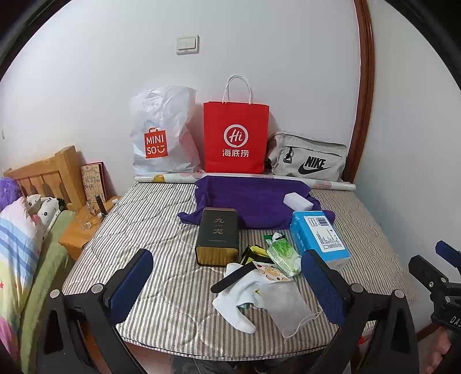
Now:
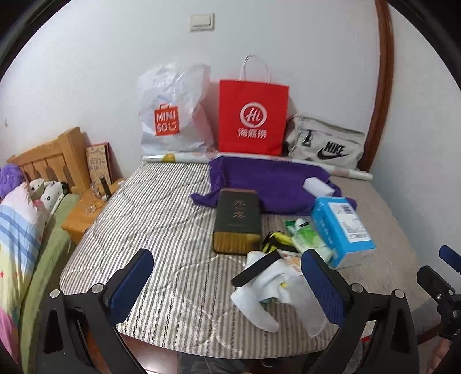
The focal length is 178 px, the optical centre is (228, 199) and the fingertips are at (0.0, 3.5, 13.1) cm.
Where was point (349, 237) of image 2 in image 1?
[323, 247]
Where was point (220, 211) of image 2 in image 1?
[202, 228]
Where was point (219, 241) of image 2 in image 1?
[202, 254]
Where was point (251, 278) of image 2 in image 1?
[228, 285]
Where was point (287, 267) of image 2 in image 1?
[261, 276]
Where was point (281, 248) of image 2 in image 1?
[256, 260]
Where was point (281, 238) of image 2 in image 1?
[258, 251]
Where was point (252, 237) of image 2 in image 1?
[231, 251]
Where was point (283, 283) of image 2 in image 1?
[258, 290]
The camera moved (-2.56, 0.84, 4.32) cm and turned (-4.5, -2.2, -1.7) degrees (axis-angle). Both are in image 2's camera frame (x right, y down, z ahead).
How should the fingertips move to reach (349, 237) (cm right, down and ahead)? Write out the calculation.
In image 1: (323, 247)
Lens distortion: too large to triangulate
Depth ≈ 26.4 cm
Right of the camera ≈ 22.4 cm
Down from the camera ≈ 6.9 cm
From the fingertips = (right, down, depth) − fingertips = (22.4, 6.9, 26.4) − (0.0, 3.5, 13.1) = (22.4, 3.4, 13.3) cm
Would the fingertips close on that exact spot? no
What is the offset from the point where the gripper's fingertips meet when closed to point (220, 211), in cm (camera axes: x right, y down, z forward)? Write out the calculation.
In image 1: (202, 228)
Lens distortion: too large to triangulate
Depth ≈ 30.5 cm
Right of the camera = (x − centre x) × depth ÷ focal length = (220 − 228) × 30.5 ÷ 178 = -1.4 cm
Down from the camera = (y − centre y) × depth ÷ focal length = (211 − 199) × 30.5 ÷ 178 = 2.1 cm
From the fingertips = (right, down, depth) − fingertips = (-1.4, 2.1, 30.5) − (0.0, 3.5, 13.1) = (-1.4, -1.4, 17.4) cm
Would the fingertips close on that exact spot? no
